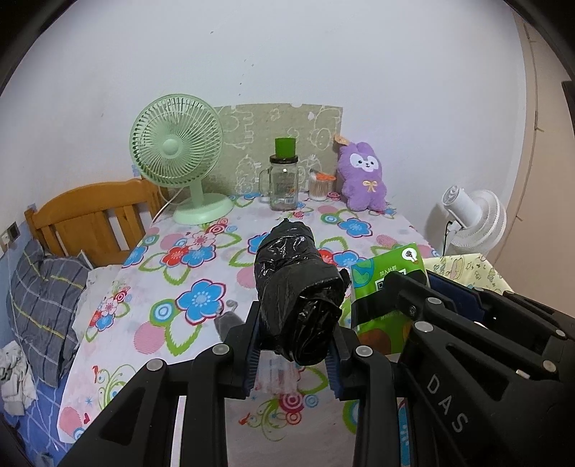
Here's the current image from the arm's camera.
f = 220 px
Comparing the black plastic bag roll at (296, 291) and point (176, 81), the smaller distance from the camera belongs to the black plastic bag roll at (296, 291).
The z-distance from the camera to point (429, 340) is 0.053 metres.
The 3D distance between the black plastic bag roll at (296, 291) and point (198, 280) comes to 0.321 metres.
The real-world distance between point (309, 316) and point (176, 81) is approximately 0.705 metres.
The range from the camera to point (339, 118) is 0.562 metres.
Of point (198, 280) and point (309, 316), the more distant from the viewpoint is point (198, 280).
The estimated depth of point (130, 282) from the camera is 0.342 metres.
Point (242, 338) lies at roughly 0.081 metres from the camera.
